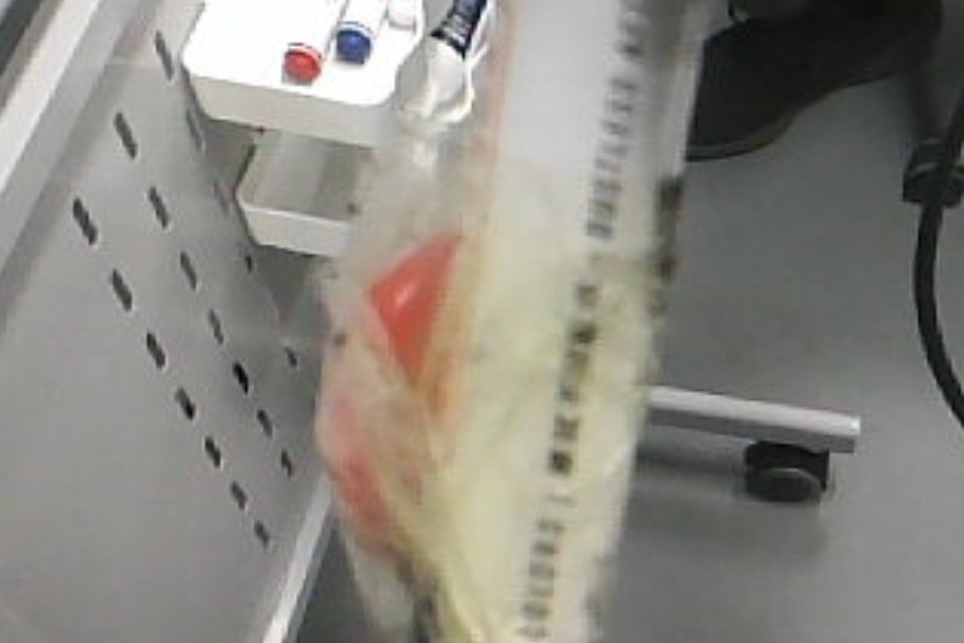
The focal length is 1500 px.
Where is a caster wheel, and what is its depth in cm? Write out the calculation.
Pixel: (781, 476)
Edges: (745, 473), (830, 473)
Span in the image = 830 - 745 = 85 px
True span ≈ 6.7 cm
Distance = focal length × true span / span in the image = 1500 × 6.7 / 85 = 118.2 cm
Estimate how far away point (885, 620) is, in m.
1.163
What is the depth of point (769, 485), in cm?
120.9
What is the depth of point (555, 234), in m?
0.094
